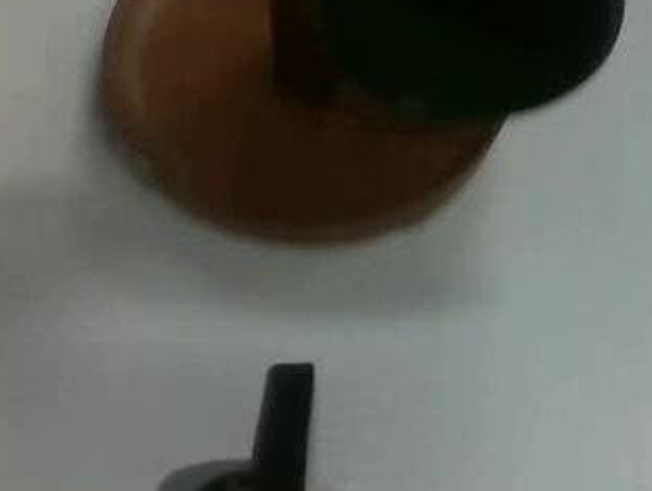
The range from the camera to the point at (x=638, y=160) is 45 cm.
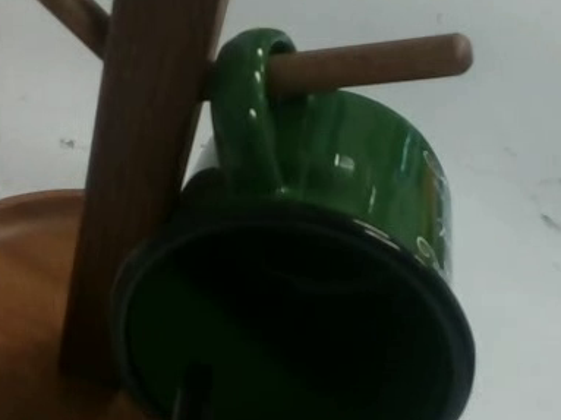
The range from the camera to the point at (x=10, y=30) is 45 cm.
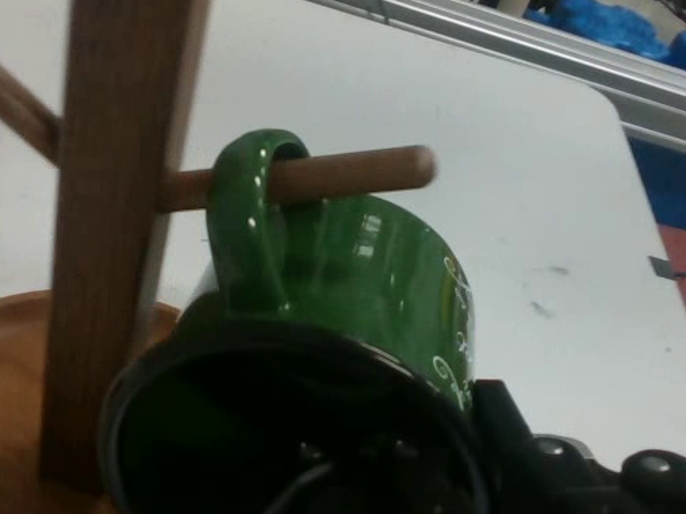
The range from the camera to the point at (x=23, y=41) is 48 cm.
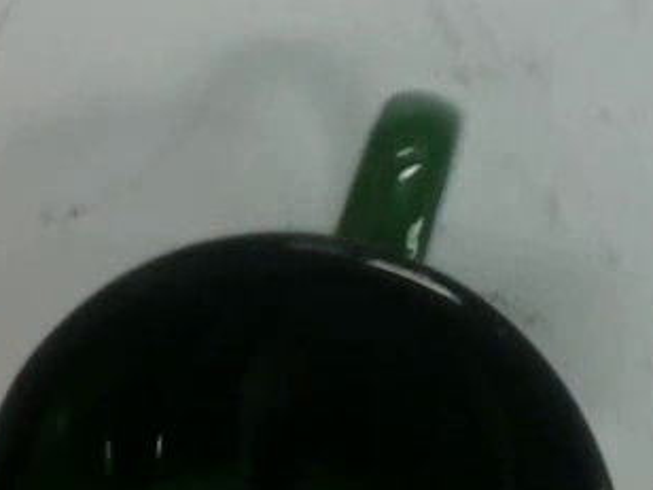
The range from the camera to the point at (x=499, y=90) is 26 cm.
